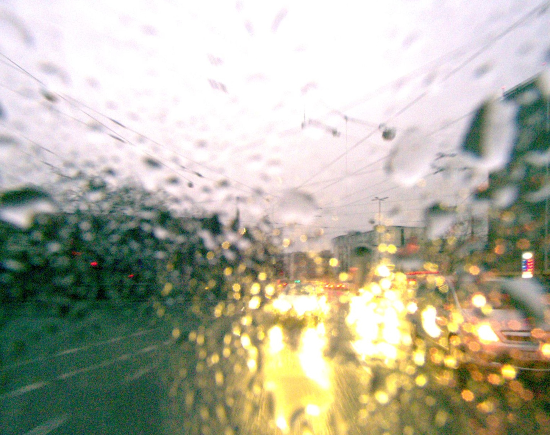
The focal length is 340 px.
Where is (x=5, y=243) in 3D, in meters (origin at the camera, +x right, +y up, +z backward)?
(-25.70, -2.51, -31.95)

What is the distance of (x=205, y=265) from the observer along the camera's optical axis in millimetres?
35235

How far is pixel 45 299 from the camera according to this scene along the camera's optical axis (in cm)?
2641

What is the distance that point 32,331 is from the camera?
1035 centimetres

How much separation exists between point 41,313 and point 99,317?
13.4 feet

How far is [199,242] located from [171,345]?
2356cm

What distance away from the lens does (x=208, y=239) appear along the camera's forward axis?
31287 mm

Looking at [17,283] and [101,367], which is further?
[17,283]

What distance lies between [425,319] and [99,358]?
7.00 meters

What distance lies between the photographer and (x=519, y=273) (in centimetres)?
7304

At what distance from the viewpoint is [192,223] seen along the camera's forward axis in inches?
1267

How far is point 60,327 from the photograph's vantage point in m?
11.0

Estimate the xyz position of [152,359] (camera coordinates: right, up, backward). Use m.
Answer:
(-2.60, -2.97, -6.72)

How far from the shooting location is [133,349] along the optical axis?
303 inches

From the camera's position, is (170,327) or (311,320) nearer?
(170,327)

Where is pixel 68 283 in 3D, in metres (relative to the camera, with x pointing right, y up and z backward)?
(-17.35, -5.51, -27.70)

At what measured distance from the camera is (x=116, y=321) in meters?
12.6

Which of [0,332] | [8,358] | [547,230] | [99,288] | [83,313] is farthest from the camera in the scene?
[547,230]

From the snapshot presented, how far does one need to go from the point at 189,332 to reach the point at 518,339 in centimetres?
816

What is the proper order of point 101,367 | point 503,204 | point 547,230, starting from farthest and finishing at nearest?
point 503,204 → point 547,230 → point 101,367

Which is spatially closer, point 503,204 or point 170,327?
point 170,327

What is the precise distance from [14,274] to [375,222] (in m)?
31.1

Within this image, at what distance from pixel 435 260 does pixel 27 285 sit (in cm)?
5275
